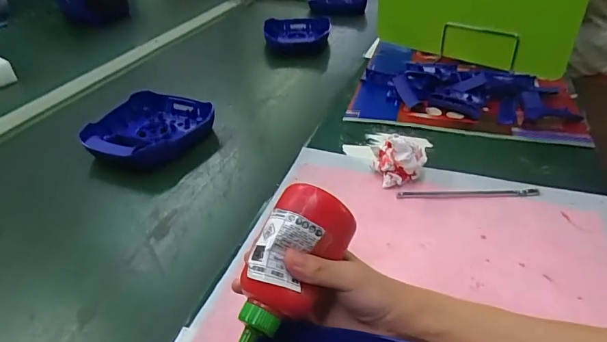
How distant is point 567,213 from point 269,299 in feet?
1.305

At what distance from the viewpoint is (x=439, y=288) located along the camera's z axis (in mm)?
411

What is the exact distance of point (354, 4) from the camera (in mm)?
1221

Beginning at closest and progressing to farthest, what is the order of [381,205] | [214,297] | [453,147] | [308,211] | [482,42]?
[308,211] → [214,297] → [381,205] → [453,147] → [482,42]

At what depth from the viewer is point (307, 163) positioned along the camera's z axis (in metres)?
0.590

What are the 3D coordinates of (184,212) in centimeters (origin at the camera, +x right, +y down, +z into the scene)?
(-15.2, 5.3, 52.6)

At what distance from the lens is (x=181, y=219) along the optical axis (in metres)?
0.521

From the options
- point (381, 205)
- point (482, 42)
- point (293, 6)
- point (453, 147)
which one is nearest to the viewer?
point (381, 205)

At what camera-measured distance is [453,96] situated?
0.721 m

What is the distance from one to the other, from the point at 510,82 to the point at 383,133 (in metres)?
0.270

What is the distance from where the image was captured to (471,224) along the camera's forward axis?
482mm

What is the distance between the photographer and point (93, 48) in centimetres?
139.1

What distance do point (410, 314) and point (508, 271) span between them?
0.162 m

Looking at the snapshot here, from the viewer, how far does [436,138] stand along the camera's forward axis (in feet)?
2.104

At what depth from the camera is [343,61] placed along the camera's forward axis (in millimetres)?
969

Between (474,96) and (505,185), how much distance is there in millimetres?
244

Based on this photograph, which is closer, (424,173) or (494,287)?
(494,287)

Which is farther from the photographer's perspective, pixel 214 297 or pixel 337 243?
pixel 214 297

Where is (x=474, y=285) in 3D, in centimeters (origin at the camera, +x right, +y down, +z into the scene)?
(16.9, 11.4, 40.9)

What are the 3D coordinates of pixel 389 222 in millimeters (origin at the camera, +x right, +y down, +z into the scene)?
(101, 61, 486)

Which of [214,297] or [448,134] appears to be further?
[448,134]

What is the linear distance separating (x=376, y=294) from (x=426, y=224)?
0.624 feet

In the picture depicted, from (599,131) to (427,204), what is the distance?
857 millimetres
